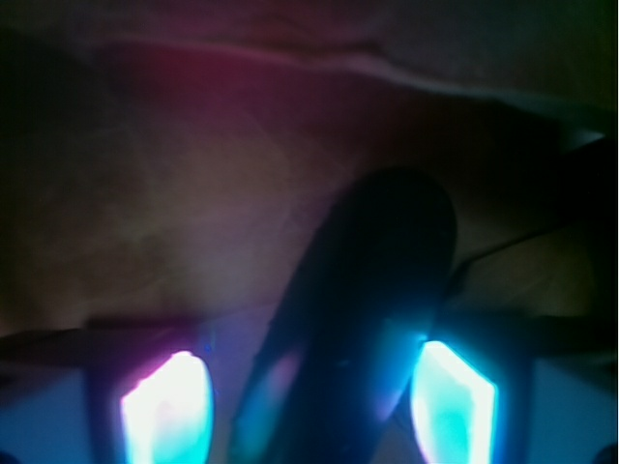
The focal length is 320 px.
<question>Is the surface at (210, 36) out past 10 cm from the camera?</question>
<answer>No.</answer>
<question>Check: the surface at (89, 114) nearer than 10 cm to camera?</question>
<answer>Yes.</answer>
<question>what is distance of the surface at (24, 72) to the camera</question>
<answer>7.4 cm.</answer>
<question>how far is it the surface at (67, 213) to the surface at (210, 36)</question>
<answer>5.8 cm.</answer>
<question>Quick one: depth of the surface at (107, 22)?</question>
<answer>7.6 cm.</answer>
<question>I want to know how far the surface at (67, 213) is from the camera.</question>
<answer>7.8 cm.</answer>
